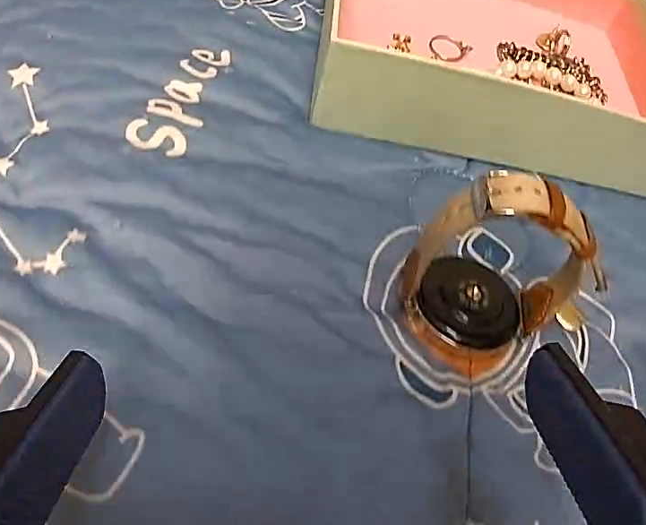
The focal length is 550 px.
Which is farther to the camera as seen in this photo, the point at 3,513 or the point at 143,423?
the point at 143,423

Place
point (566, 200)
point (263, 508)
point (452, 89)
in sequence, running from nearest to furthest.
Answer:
point (263, 508) → point (566, 200) → point (452, 89)

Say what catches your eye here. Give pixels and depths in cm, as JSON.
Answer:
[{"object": "quilt", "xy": [158, 275], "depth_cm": 16.1}]

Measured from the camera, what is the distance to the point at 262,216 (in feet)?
0.60

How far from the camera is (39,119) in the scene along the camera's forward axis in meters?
0.19

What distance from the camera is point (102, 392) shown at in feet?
0.36

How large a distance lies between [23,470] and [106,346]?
6.9 centimetres

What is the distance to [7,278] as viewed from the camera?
0.14 metres

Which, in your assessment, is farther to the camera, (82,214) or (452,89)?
(452,89)

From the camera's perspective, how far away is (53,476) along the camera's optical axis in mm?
84

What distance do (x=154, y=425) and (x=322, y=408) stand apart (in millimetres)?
46

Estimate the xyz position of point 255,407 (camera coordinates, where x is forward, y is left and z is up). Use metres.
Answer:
(0.144, 0.018, -0.039)

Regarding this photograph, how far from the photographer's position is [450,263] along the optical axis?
192 millimetres

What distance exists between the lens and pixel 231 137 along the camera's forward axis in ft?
0.67

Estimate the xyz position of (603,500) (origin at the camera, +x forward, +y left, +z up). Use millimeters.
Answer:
(76, -45, -40)

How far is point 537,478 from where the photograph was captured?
0.489ft

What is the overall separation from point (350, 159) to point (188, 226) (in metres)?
0.07

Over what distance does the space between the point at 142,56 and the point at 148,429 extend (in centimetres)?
16.3
